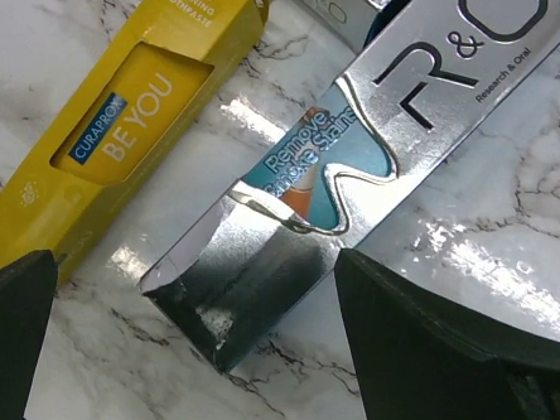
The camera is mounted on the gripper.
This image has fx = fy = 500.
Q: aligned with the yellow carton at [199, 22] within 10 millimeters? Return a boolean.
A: False
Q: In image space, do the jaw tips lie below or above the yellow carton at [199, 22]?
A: Below
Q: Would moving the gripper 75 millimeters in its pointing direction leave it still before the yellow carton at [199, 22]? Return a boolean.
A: True
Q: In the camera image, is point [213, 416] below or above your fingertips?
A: Below
